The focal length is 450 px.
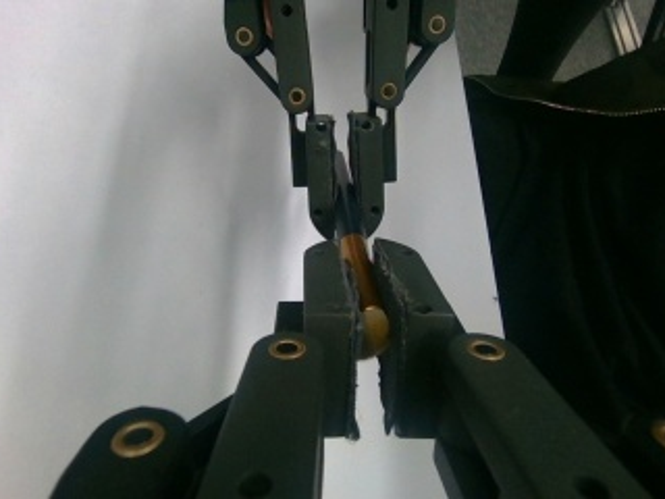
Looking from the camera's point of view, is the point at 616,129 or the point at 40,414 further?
the point at 616,129

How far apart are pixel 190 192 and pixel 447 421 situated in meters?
0.194

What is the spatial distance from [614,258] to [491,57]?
86.4 cm

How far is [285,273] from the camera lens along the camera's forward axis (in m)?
0.228

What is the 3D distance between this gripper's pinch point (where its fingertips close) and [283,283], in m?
0.116

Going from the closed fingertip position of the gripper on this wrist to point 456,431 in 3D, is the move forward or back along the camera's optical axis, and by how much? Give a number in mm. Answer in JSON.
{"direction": "back", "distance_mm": 42}

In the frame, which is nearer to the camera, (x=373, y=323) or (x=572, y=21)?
(x=373, y=323)

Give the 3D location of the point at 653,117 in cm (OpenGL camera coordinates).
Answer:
(21.3, 8.8, -30.4)

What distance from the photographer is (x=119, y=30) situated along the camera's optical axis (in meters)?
0.263

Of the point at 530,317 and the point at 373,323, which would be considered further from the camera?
the point at 530,317

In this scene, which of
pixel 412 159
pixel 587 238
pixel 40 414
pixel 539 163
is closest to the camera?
pixel 40 414

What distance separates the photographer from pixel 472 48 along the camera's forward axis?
101.5 cm

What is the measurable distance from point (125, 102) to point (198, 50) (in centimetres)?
5.4

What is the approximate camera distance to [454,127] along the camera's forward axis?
275mm

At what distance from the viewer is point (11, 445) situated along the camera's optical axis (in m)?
0.183

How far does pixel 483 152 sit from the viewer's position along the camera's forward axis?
0.388 m

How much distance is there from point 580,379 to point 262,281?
21.2cm

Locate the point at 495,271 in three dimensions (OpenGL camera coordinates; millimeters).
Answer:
(121, -16, -340)

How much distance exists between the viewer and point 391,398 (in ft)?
0.274

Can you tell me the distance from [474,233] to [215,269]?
0.141m

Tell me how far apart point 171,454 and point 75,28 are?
290 mm

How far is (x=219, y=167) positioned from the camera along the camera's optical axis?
0.242 m

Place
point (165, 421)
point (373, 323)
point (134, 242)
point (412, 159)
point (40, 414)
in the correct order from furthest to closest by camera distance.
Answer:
1. point (412, 159)
2. point (134, 242)
3. point (40, 414)
4. point (373, 323)
5. point (165, 421)

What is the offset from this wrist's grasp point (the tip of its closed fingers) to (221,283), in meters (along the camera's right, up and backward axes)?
(-0.061, -0.009, -0.107)

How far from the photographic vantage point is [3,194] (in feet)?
0.718

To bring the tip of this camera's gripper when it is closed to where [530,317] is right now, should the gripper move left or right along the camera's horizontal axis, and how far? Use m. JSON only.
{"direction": "right", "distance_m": 0.127}

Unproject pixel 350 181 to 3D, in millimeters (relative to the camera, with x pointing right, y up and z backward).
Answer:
(6, 23, -156)
